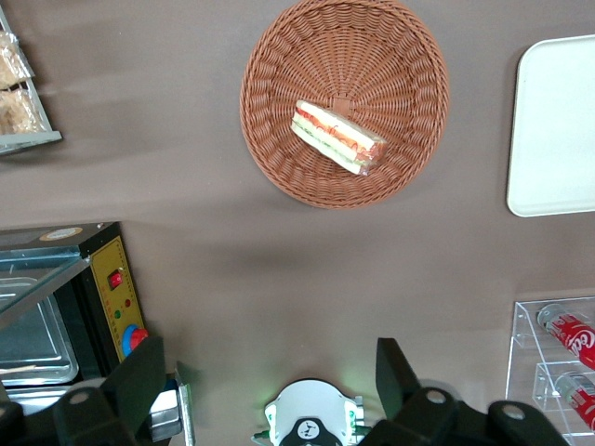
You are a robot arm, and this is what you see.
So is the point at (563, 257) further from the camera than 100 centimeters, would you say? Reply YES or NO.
NO
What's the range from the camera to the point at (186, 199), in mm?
About 614 millimeters
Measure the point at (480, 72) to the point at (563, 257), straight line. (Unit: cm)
About 35.7 centimeters
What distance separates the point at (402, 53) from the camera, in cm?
About 51.5 centimeters
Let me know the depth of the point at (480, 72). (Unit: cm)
About 53.6 centimeters
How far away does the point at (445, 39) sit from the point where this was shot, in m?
About 0.523 meters
